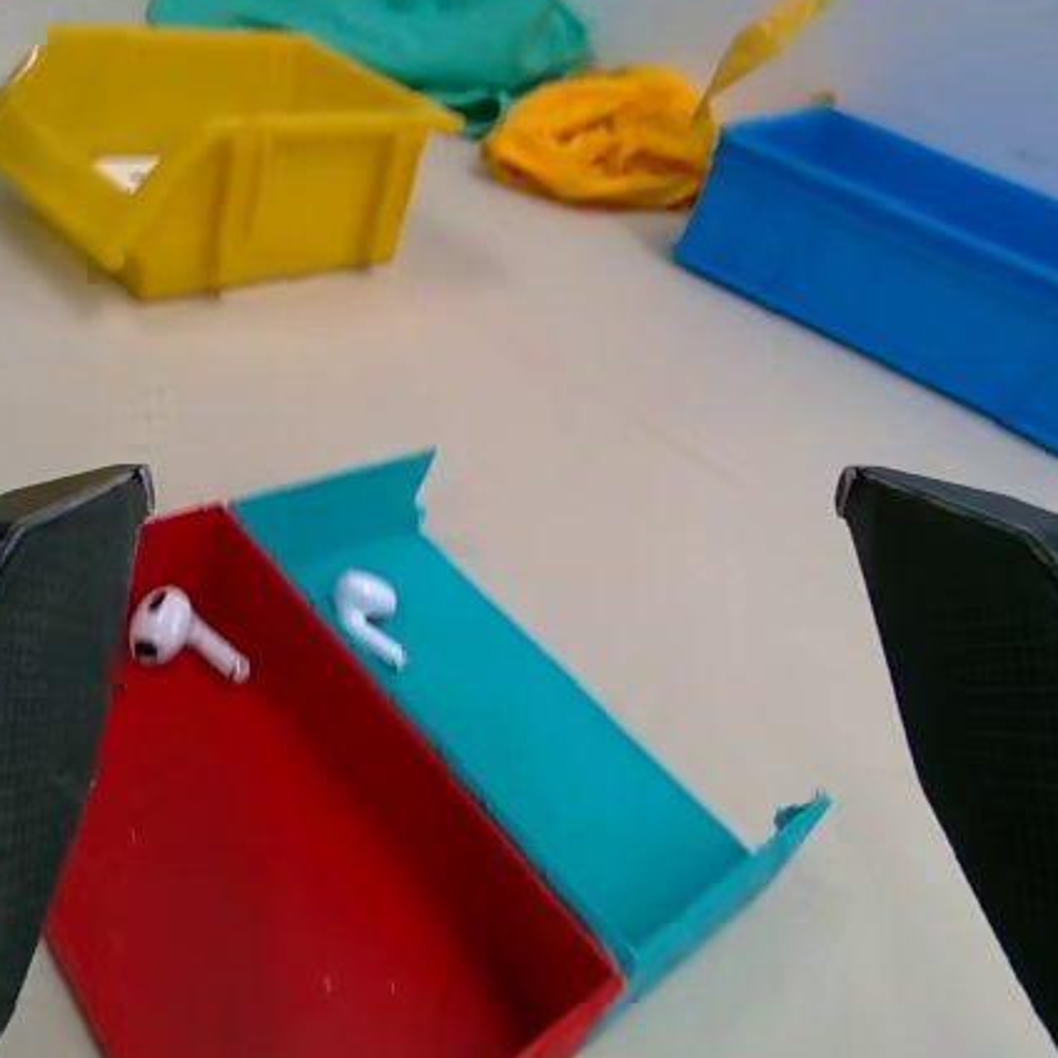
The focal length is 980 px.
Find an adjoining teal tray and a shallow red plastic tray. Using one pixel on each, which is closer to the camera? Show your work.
Adjoining teal tray: at (650, 869), depth ≈ 24.4 cm
Shallow red plastic tray: at (293, 907), depth ≈ 21.2 cm
Depths: 21.2 < 24.4
Closer: shallow red plastic tray
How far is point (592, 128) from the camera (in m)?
0.736
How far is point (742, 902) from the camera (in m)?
0.231
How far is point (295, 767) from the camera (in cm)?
24.2
